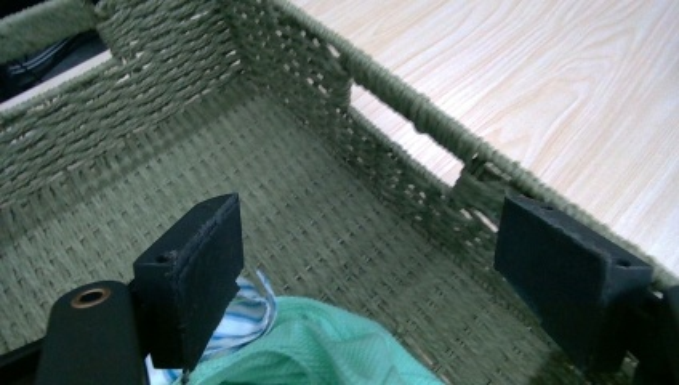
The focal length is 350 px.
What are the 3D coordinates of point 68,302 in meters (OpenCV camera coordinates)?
(-0.048, 0.020, 0.061)

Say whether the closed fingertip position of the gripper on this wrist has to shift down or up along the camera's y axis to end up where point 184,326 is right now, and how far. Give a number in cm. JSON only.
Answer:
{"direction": "down", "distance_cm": 1.9}

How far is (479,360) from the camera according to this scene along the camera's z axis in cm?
21.2

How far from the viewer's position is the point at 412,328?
0.222m

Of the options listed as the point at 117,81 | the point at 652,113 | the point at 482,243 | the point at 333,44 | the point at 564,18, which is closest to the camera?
the point at 333,44

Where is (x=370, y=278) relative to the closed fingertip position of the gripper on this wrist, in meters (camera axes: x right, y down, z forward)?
(0.012, 0.051, 0.124)

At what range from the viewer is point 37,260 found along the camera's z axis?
247 mm

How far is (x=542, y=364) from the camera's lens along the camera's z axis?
0.689ft

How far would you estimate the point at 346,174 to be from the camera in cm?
27.6

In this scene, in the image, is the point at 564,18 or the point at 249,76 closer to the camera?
the point at 249,76

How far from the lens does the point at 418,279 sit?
9.31 inches

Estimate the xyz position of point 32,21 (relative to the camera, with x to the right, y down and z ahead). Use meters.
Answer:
(-0.181, -0.101, 0.204)

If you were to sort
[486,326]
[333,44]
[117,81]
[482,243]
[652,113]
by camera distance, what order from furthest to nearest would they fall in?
[652,113], [117,81], [486,326], [482,243], [333,44]

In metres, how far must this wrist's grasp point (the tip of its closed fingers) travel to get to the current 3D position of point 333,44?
0.107

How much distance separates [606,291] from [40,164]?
0.343 meters

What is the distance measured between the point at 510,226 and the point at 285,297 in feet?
0.528

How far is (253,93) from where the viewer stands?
0.316 metres

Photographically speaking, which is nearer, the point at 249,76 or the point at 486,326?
the point at 486,326

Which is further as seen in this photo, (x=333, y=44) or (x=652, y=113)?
(x=652, y=113)

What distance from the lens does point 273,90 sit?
0.304 metres

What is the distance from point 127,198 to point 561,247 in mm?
289

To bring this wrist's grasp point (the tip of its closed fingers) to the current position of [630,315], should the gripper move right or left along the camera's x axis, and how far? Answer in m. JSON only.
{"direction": "right", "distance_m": 0.046}

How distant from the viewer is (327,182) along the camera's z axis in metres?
0.273

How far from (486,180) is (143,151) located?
0.268 m

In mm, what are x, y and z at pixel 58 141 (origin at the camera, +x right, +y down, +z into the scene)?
(-213, -38, 260)

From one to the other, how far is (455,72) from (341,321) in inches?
9.86

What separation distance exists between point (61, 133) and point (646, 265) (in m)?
0.333
